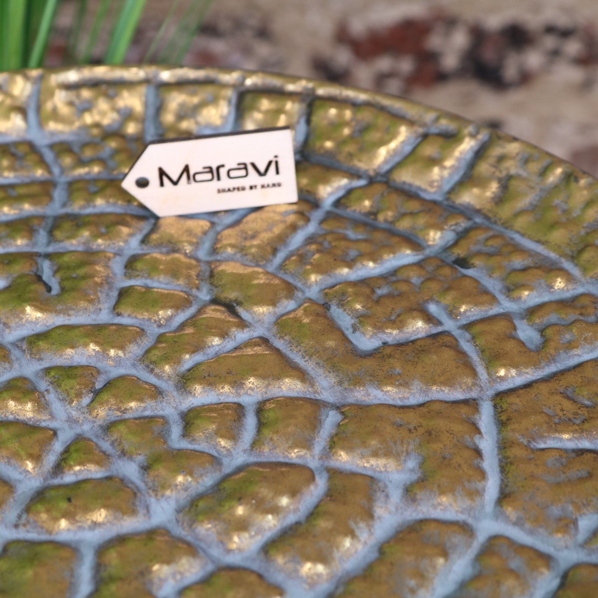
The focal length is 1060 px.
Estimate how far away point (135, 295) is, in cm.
27.5
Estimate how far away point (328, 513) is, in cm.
23.3
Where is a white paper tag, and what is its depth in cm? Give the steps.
Position in the image: (215, 172)
Endpoints: (122, 183), (294, 164)
Size in pixels = √((294 - 122)² + (183 - 164)²) = 173 px
True size ≈ 4.9 cm
Distance = focal length × true size / size in pixels = 1060 × 4.9 / 173 = 30.0 cm
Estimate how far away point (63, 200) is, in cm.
29.9
